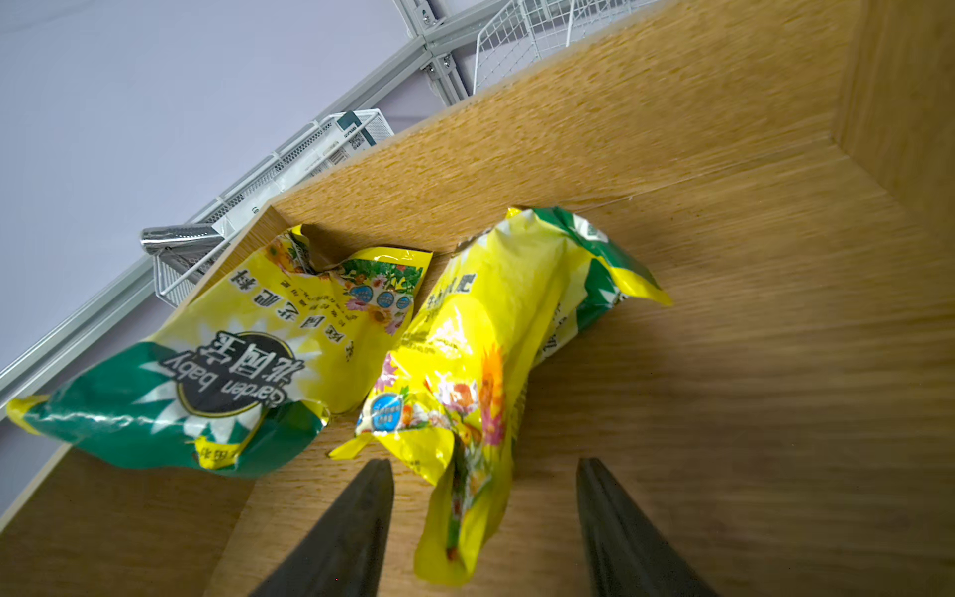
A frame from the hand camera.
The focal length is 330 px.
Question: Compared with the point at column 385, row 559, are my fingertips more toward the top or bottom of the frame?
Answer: top

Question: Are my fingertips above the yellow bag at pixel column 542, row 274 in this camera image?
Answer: no

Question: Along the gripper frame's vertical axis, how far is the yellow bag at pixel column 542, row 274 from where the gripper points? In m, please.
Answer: up: 0.044 m

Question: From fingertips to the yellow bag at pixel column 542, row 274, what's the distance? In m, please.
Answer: 0.060 m

